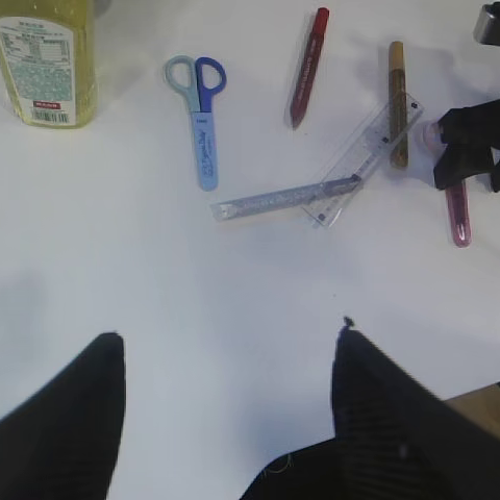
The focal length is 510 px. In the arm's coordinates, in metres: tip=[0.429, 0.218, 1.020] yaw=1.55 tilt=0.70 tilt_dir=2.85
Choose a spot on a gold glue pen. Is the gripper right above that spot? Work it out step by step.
Gold glue pen: pixel (396, 104)
Spot straight below the gripper: (142, 382)
Offset right in the picture ~ 0.215 m
Offset up in the picture ~ 0.246 m
Picture right, in the arm's axes = (cos(yaw), sin(yaw)) = (cos(1.55), sin(1.55)) = (0.021, 1.000)
Picture up, in the arm's axes = (-sin(yaw), cos(yaw)) = (-1.000, 0.021)
Move = offset right * picture right + offset up * picture up = 0.215 * (0.021, 1.000) + 0.246 * (-1.000, 0.021) = (-0.241, 0.220) m
New position = tip + move = (0.429, 0.218) + (-0.241, 0.220) = (0.188, 0.438) m
Length of the move = sqrt((-0.241)**2 + 0.220**2) = 0.326 m
Lined up (within 0.02 m)? 0.326 >= 0.02, so no
